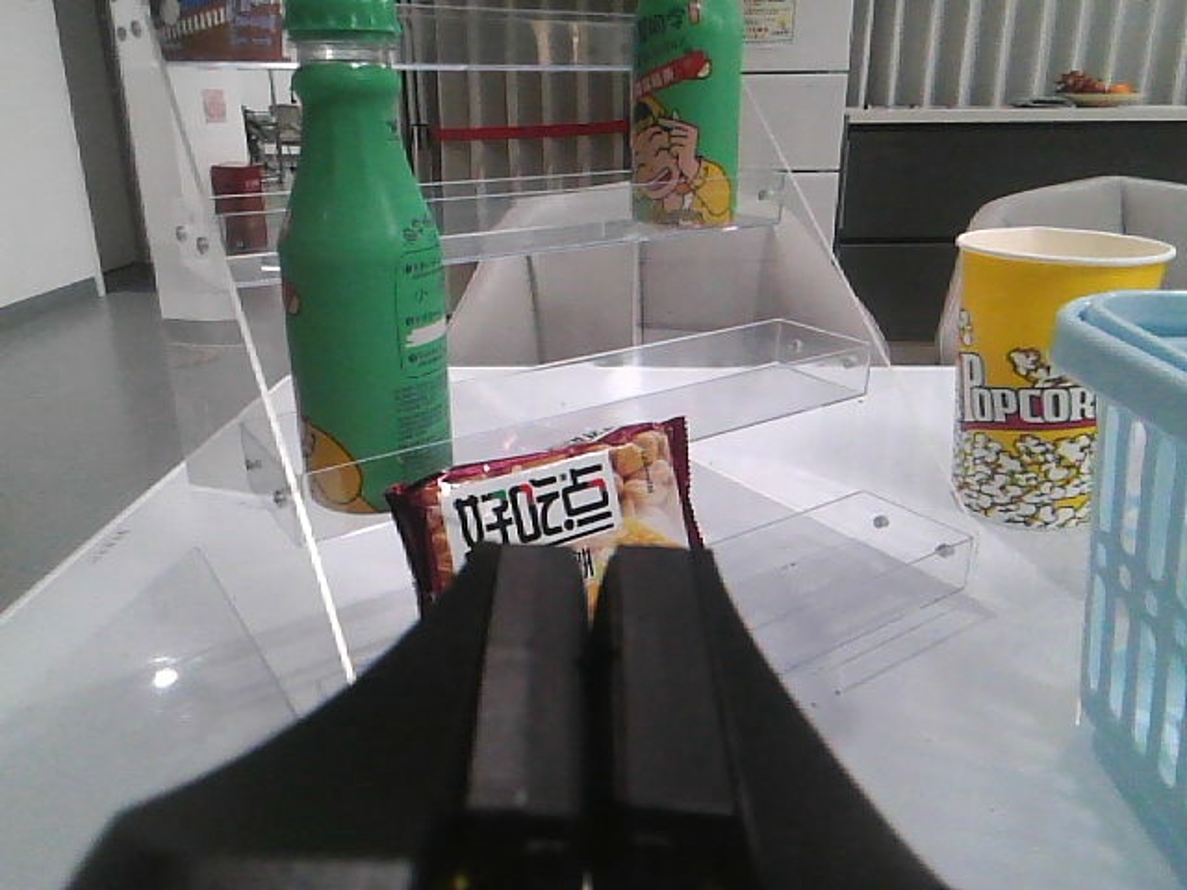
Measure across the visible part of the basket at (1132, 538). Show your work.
True size ~ 20.0 cm
Opposite edges: (1119, 292), (1119, 788)
Size in pixels = 788 - 292 = 496 px
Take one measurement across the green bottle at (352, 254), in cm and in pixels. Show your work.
True size ~ 6.2 cm
Opposite edges: (281, 262), (440, 245)
Size in pixels = sqrt((440 - 281)**2 + (262 - 245)**2) = 160 px
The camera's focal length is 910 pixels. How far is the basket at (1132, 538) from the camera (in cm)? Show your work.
Distance = focal length * true size / size in pixels = 910 * 20.0 / 496 = 36.7 cm
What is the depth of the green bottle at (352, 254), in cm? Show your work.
Distance = focal length * true size / size in pixels = 910 * 6.2 / 160 = 35.3 cm
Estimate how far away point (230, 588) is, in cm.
52.7
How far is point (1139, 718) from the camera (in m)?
0.350
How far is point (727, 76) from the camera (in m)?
0.515
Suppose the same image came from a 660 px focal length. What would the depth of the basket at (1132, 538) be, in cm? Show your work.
Distance = focal length * true size / size in pixels = 660 * 20.0 / 496 = 26.6 cm
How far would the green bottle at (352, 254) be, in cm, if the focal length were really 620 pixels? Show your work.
Distance = focal length * true size / size in pixels = 620 * 6.2 / 160 = 24.0 cm
